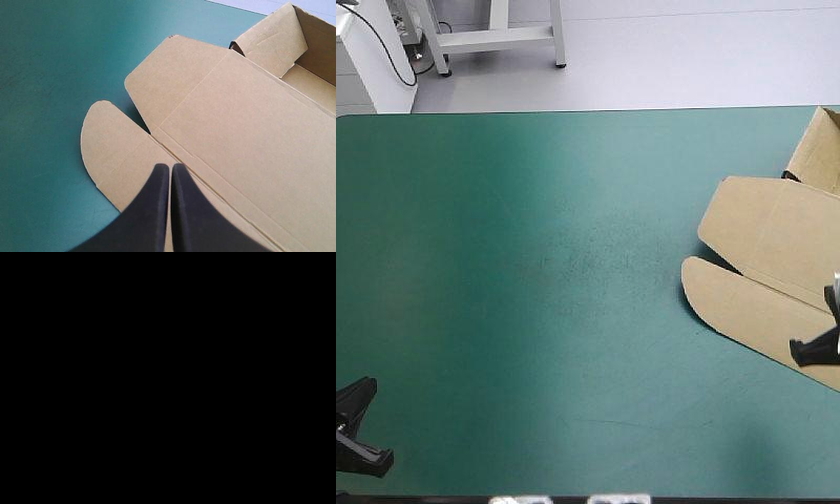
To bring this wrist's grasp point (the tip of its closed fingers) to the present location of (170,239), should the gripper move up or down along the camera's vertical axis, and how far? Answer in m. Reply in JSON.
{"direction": "down", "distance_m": 0.117}

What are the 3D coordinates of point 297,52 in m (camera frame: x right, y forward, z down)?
(0.239, 0.483, -0.114)

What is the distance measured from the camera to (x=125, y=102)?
1.411 feet

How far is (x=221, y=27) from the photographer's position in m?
0.585

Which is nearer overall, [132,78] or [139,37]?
[132,78]

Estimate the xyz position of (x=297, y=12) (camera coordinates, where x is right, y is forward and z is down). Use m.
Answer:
(0.232, 0.466, -0.181)

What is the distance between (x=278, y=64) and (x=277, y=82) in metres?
0.110

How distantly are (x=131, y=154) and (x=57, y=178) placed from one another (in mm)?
101

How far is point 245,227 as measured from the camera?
312 mm

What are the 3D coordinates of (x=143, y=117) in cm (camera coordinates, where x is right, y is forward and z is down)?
(-3.5, 38.0, 0.5)

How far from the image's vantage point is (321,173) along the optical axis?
32.2cm

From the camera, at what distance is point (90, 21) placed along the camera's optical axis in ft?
1.759

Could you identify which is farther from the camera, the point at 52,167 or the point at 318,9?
the point at 318,9

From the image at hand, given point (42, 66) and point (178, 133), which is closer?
point (178, 133)

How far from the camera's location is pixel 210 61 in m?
0.393

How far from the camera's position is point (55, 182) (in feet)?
1.118

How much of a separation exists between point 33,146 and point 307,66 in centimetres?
51.9

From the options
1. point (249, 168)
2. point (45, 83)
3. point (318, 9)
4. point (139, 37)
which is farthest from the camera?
point (318, 9)

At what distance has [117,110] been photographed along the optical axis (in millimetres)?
380

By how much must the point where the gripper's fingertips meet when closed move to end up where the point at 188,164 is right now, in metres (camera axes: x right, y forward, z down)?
(0.027, 0.224, 0.036)

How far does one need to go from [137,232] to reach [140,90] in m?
0.337

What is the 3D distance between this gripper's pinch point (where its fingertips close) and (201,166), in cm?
22.9

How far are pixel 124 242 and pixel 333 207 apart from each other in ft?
1.085

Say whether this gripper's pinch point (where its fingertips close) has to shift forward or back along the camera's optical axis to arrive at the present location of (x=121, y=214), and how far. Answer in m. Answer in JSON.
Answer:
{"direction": "back", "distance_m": 0.045}

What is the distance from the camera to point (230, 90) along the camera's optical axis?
37.3 cm

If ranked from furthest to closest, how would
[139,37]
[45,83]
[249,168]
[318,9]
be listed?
[318,9], [139,37], [45,83], [249,168]

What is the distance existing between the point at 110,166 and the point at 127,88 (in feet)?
0.399
